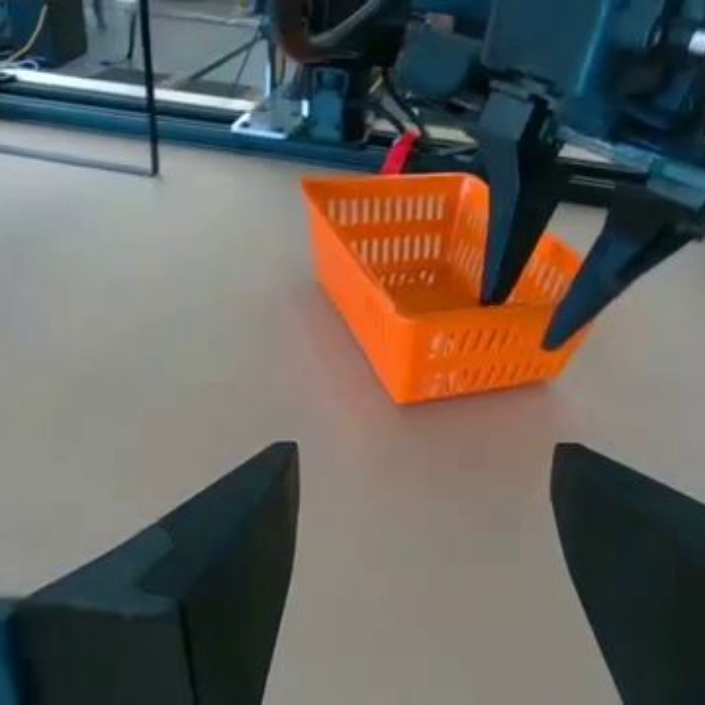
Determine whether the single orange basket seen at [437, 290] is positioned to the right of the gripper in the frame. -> yes
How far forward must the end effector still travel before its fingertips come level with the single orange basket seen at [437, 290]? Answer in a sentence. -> Only counting the approach direction, the single orange basket seen at [437, 290] is forward of the fingertip plane by 0.314 metres.
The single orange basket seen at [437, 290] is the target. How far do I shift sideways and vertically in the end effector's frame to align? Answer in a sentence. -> To line the gripper up with the single orange basket seen at [437, 290] in its own frame, it should move 0.034 metres to the right and 0.046 metres down.
